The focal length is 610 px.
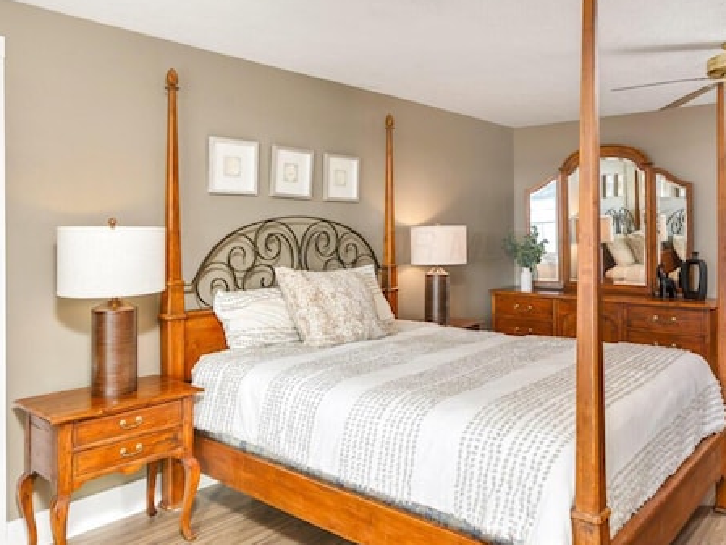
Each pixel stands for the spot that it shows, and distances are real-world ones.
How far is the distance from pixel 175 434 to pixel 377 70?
244 cm

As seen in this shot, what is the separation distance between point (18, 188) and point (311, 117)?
1.80 m

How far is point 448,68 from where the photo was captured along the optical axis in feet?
12.5

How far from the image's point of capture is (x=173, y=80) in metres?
3.35

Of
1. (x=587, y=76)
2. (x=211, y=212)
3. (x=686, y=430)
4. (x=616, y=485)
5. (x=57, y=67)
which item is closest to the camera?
(x=587, y=76)

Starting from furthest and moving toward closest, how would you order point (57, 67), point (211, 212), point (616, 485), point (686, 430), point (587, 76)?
point (211, 212)
point (57, 67)
point (686, 430)
point (616, 485)
point (587, 76)

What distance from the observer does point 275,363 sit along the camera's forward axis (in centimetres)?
296

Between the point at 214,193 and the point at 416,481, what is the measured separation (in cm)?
214

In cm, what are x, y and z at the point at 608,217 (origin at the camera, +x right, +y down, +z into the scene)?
(219, -49, 523)

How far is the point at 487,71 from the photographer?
12.7 ft

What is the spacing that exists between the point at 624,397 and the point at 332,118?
2.77m

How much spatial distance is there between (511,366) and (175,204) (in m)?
1.95

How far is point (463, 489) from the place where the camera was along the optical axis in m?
2.03

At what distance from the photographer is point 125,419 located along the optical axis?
110 inches

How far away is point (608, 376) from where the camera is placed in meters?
2.55

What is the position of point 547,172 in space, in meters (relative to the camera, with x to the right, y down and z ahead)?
(1.79, -0.97, 5.73)

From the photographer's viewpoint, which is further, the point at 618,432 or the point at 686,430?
the point at 686,430

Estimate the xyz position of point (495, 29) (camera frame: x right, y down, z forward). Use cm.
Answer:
(68, -125, 303)

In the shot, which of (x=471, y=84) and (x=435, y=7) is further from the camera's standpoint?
(x=471, y=84)

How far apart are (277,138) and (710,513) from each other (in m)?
3.22

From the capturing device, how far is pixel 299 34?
3.22 metres

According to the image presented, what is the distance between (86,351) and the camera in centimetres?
320

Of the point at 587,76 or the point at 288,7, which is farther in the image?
the point at 288,7
